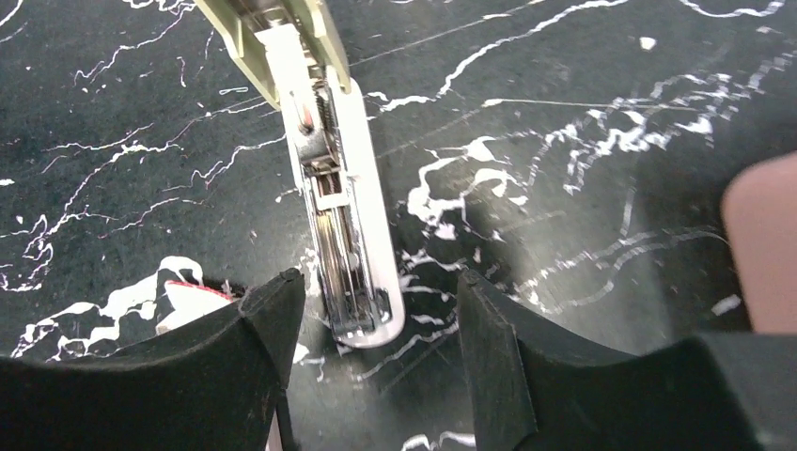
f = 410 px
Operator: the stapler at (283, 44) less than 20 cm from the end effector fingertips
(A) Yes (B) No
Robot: (A)
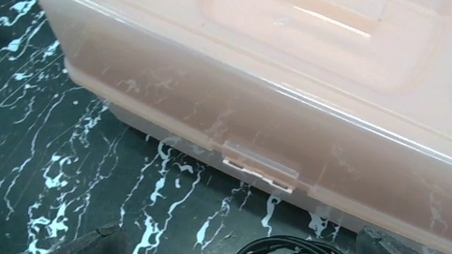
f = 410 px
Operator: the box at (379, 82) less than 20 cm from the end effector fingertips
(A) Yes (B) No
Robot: (A)
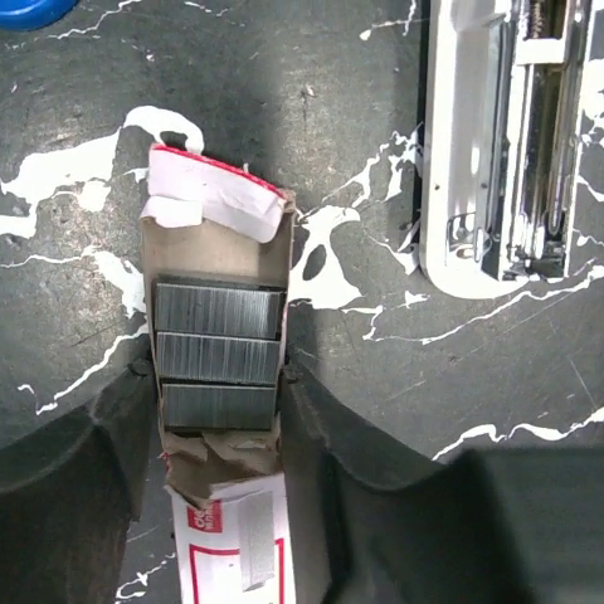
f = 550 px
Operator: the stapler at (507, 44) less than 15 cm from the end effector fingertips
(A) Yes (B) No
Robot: (A)
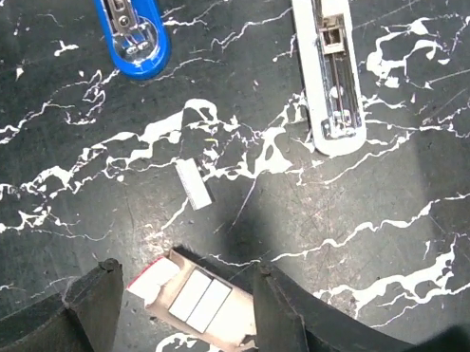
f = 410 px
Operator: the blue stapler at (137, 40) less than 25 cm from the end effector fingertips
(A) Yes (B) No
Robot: (A)
